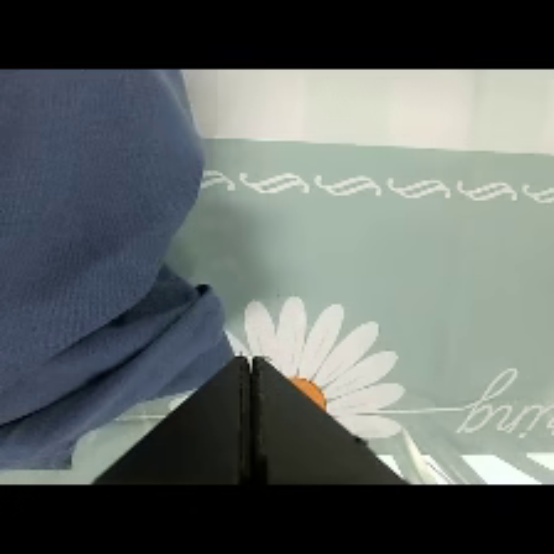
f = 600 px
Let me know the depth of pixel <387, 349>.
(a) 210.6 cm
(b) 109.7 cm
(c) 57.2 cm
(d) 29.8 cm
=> d
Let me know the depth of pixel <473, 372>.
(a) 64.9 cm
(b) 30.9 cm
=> b
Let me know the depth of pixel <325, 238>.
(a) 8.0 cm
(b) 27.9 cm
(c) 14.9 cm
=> b
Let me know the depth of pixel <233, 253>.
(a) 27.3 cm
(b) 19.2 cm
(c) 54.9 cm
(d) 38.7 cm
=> a
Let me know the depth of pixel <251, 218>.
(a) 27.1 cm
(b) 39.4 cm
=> a
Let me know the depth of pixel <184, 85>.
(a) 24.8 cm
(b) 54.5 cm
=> a
